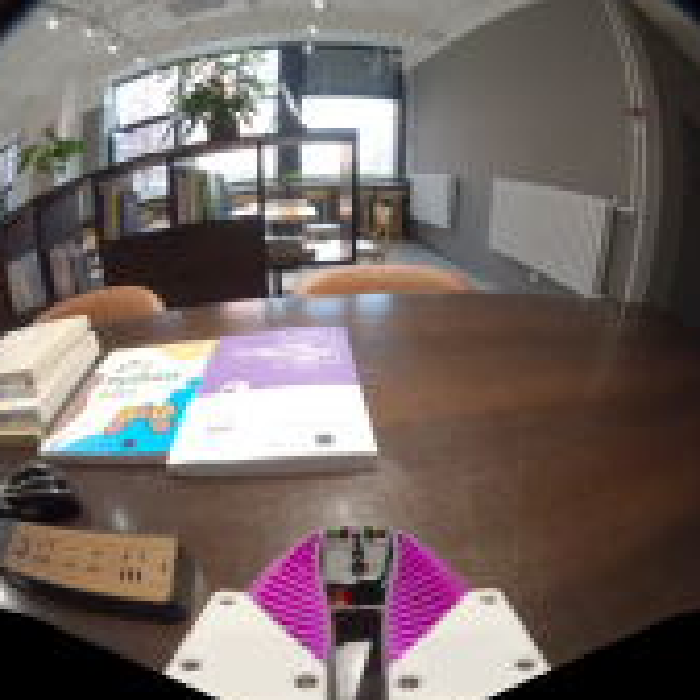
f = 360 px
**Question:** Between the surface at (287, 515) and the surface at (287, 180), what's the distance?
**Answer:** ~5444 millimeters

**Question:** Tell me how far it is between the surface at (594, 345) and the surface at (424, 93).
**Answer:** ~5471 millimeters

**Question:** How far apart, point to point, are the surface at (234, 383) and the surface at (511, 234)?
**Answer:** ~3151 millimeters

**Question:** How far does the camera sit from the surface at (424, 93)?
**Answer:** ~4333 millimeters

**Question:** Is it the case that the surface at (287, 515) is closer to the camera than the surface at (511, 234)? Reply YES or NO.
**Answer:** YES

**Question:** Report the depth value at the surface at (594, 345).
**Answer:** ~563 millimeters

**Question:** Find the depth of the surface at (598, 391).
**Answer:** ~426 millimeters

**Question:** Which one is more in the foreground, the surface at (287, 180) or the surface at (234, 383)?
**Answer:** the surface at (234, 383)

